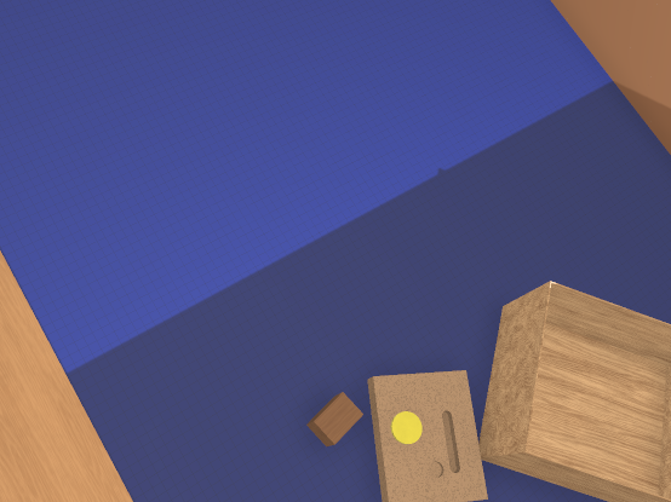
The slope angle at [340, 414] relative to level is 0 deg.
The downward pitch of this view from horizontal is 66 deg.
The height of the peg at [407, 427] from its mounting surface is 6 mm.
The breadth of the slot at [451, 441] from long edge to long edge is 16 mm.
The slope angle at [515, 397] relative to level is 90 deg.
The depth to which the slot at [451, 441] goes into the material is 14 mm.
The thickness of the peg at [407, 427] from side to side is 47 mm.
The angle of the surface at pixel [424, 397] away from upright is 90 deg.
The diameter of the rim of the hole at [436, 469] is 22 mm.
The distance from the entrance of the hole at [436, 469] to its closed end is 7 mm.
